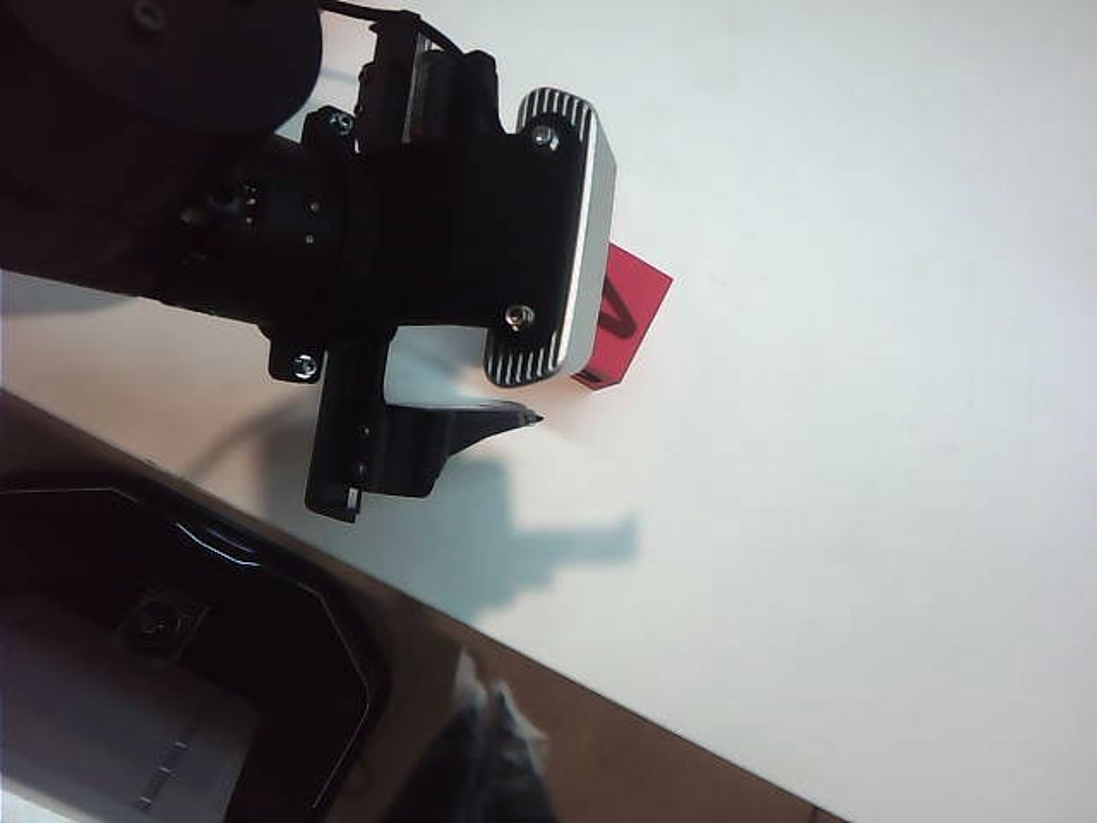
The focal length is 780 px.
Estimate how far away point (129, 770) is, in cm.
65.9
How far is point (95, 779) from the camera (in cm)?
60.2
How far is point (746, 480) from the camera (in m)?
0.379
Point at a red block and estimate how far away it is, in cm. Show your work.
Location: (633, 316)
Opposite edges: (606, 386), (642, 259)
Span in the image = √((642 − 606)² + (386 − 259)²) = 132 px
Physical span ≈ 5.4 cm
Distance from the camera = focal length × physical span / span in the image = 780 × 5.4 / 132 = 31.9 cm
